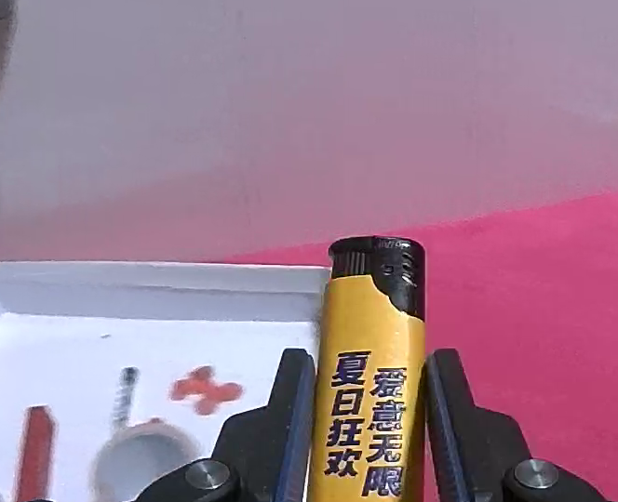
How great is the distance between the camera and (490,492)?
7.6 centimetres

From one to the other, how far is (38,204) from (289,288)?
0.632 feet

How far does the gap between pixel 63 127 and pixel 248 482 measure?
33.5 centimetres

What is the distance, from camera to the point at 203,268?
0.350m

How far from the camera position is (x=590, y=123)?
431mm

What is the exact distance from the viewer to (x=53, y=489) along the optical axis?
0.257 meters

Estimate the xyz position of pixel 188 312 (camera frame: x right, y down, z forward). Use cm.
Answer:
(-7.8, 4.0, 36.3)

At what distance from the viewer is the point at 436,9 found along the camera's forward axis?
362 millimetres

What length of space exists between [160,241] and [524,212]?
0.959 ft

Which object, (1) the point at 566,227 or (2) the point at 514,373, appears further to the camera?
(1) the point at 566,227

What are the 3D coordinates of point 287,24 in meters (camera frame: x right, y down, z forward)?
(-0.016, -0.146, 0.351)

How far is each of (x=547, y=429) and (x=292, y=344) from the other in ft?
0.514

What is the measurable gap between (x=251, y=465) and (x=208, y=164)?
1.061ft

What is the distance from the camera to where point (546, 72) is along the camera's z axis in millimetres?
401

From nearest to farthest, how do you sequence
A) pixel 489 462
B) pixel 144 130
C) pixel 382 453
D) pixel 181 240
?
pixel 489 462
pixel 382 453
pixel 144 130
pixel 181 240

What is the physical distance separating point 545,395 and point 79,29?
1.169 ft

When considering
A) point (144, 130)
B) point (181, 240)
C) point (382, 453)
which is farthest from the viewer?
point (181, 240)

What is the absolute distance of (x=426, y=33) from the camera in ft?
1.213

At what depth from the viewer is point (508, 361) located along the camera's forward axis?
0.318 m

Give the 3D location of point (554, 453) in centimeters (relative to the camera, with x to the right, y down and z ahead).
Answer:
(12.2, 10.4, 26.0)

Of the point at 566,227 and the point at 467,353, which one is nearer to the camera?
the point at 467,353

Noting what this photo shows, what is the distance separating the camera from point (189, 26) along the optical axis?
0.340 m

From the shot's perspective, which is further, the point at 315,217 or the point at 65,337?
the point at 315,217
